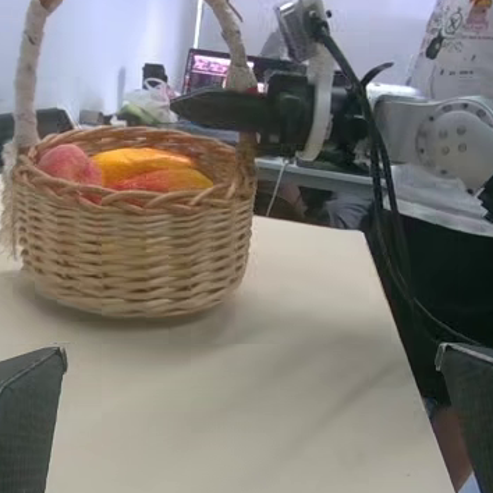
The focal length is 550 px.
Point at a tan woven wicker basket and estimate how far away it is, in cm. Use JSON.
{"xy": [109, 252], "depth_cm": 38.1}
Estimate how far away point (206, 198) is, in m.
0.38
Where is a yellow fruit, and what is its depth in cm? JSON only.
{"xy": [127, 162], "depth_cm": 48.6}
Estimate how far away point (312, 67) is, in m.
0.39
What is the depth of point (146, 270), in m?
0.39
